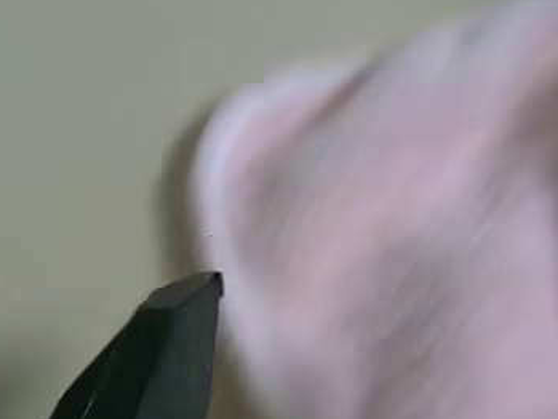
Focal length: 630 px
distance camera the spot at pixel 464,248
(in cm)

roughly 19.0 cm

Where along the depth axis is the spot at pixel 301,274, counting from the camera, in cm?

roughly 18.7 cm

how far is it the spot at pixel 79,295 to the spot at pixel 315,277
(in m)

roughly 0.066 m

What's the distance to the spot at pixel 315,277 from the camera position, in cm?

roughly 18.7 cm

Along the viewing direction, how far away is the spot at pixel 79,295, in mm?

roughly 180 mm

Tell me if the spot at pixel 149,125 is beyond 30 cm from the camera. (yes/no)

no

